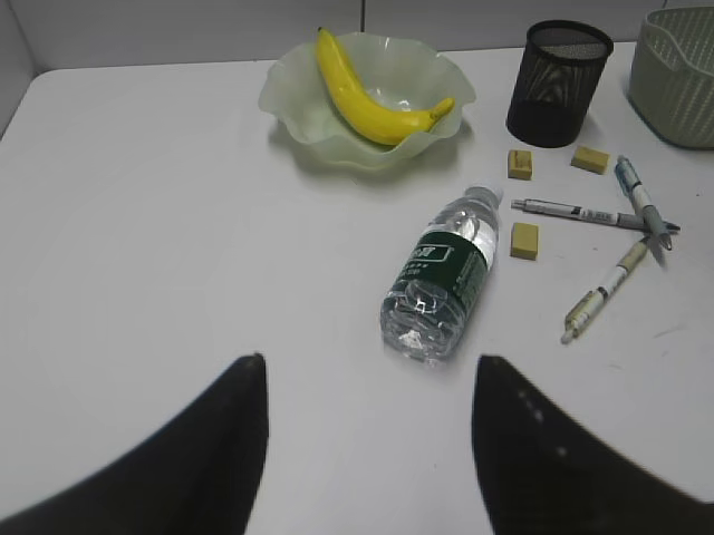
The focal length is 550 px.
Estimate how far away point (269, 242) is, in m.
0.478
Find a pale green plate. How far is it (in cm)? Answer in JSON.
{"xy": [403, 73], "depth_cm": 62.2}
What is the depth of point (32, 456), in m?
0.348
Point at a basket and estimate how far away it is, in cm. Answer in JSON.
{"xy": [673, 64], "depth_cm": 55.5}
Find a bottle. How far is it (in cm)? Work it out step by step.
Location: (427, 305)
Opposite edges: (413, 251), (481, 285)
Apparent size = sqrt((481 - 413)^2 + (285 - 251)^2) = 76 px
Physical size: about 5.5 cm
Depth = focal length * physical size / apparent size = 550 * 5.5 / 76 = 39.8 cm
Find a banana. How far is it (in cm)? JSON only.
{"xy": [383, 125], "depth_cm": 54.9}
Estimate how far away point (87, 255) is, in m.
0.463
